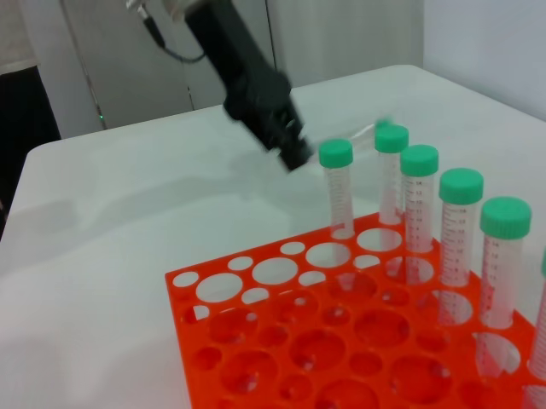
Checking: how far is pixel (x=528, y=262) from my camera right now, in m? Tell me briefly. About 0.407 meters.
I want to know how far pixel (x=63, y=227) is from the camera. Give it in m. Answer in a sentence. That's 0.534 meters.
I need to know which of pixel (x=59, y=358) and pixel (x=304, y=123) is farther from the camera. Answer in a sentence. Pixel (x=304, y=123), it's more distant.
